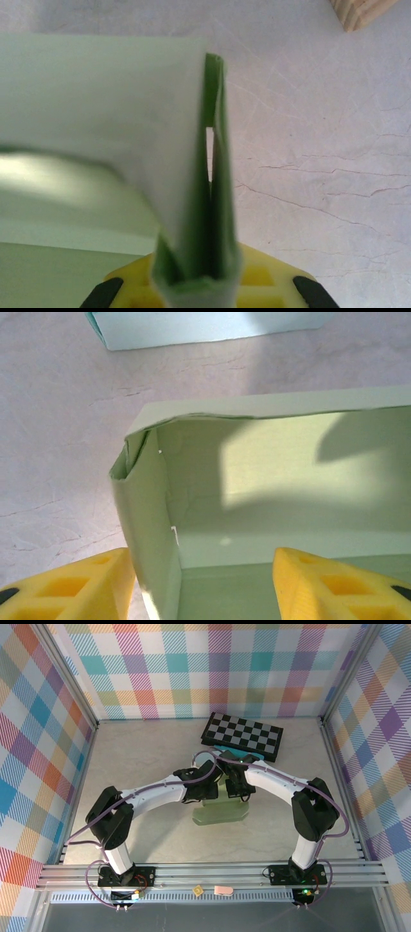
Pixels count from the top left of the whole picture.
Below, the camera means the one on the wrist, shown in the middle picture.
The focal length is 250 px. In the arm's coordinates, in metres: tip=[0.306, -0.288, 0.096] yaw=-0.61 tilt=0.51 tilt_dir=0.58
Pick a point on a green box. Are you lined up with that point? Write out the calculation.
Green box: pixel (257, 466)
Going straight down, the gripper lands at: (186, 532)
Error right in the picture ≈ 0.034 m
Error up in the picture ≈ 0.036 m
Picture right, in the arm's axes = (cos(yaw), sin(yaw)) = (cos(-0.61), sin(-0.61)) = (0.820, -0.573)
Picture up, in the arm's axes = (-sin(yaw), cos(yaw)) = (0.573, 0.820)
Move = error right · picture right + error up · picture up = 0.034 · (0.820, -0.573) + 0.036 · (0.573, 0.820) = (0.049, 0.010) m
Target = tip + move = (0.306, -0.288) + (0.049, 0.010) = (0.355, -0.278) m
Length of the move = √(0.049² + 0.010²) = 0.050 m
Lined up (within 0.02 m)? 0.050 ≥ 0.02, so no
